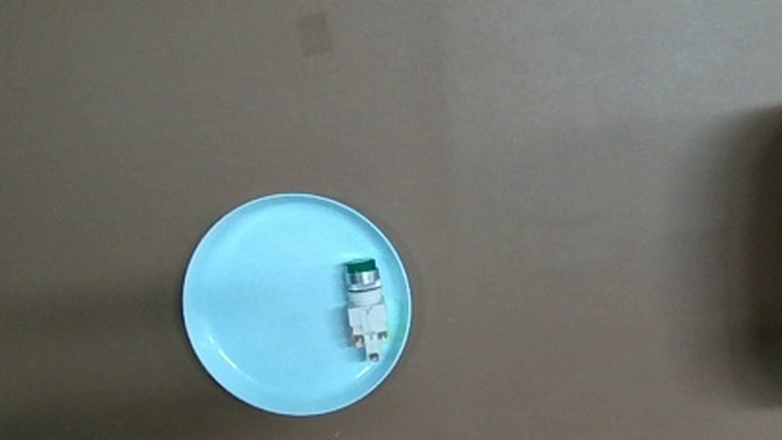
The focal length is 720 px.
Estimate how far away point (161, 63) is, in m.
0.557
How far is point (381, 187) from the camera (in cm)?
58.0
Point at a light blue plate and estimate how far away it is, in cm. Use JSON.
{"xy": [263, 280], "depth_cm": 59.1}
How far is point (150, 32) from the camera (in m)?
0.552
